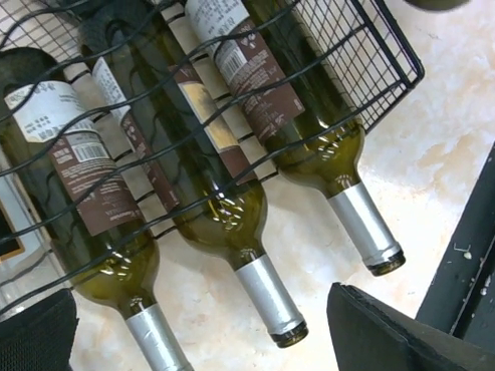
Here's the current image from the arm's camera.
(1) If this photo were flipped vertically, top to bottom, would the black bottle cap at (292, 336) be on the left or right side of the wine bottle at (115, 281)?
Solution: right
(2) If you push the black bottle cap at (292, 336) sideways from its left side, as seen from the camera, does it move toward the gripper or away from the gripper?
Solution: away from the gripper
